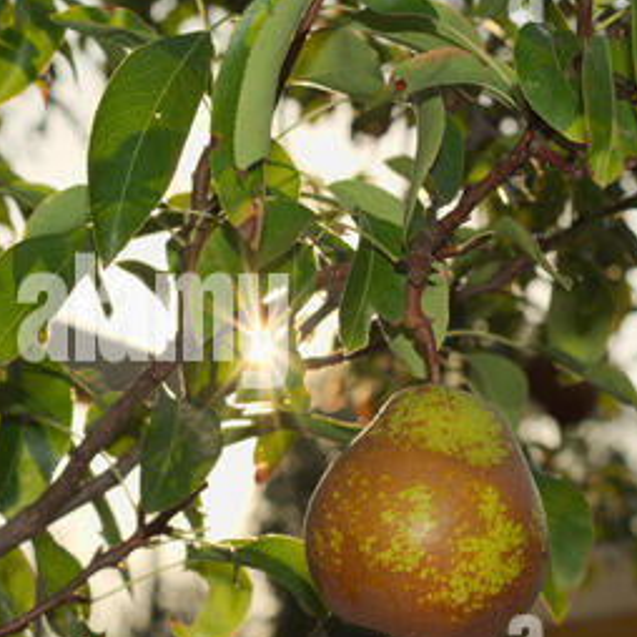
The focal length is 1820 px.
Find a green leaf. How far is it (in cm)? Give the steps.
Pixel: (144, 134)
Opposite edges: (99, 252), (179, 36)
Span in the image = √((179 - 99)² + (252 - 36)²) = 230 px
Real span ≈ 6.9 cm
Depth = focal length · real span / span in the image = 1820 · 6.9 / 230 = 54.6 cm
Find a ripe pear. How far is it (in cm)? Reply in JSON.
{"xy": [430, 525], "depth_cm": 51.1}
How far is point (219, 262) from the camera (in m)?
0.584
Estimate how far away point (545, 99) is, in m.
0.513
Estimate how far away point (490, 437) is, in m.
0.544
